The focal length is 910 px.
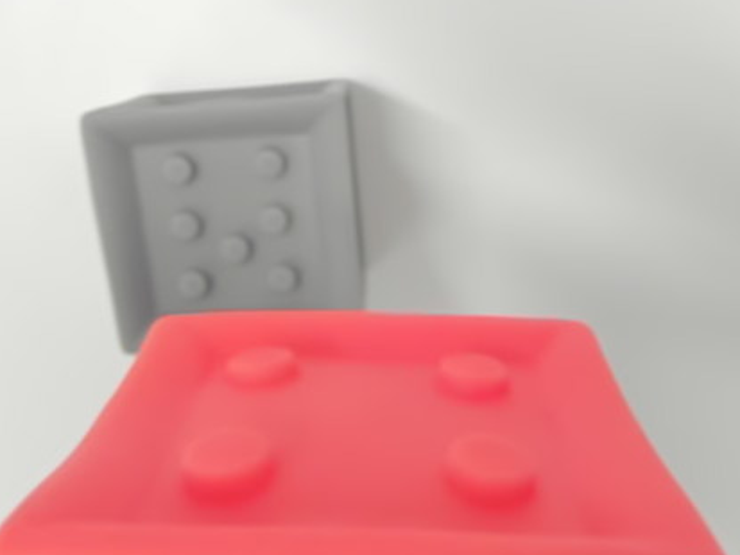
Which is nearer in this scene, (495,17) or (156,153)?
(156,153)

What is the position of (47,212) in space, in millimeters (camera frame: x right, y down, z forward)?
(-88, -18, 252)

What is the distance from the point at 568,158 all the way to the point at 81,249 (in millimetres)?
136

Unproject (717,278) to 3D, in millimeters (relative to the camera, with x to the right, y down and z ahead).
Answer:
(97, 0, 253)

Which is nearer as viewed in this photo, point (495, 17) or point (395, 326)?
point (395, 326)

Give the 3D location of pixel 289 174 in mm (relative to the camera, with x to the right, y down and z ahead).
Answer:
(-18, -22, 199)

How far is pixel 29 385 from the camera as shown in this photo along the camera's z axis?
0.865 ft

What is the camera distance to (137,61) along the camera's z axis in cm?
24.1

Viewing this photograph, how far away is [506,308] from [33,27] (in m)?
0.146

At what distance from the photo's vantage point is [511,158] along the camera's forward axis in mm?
246

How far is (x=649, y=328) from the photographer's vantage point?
0.257m

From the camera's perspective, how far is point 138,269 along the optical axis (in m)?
0.205

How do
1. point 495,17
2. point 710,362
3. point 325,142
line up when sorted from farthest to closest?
point 710,362
point 495,17
point 325,142

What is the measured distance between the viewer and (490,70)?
0.240 metres

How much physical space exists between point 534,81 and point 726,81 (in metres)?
0.050

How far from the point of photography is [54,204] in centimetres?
25.1

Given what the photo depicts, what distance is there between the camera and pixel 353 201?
7.88 inches

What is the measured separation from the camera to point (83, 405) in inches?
10.43

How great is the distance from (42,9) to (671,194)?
173 millimetres

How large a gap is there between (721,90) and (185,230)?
14.4cm

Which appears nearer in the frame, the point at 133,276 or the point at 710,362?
the point at 133,276

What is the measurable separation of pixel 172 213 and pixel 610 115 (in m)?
0.118

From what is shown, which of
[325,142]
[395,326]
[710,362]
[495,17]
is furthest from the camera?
[710,362]
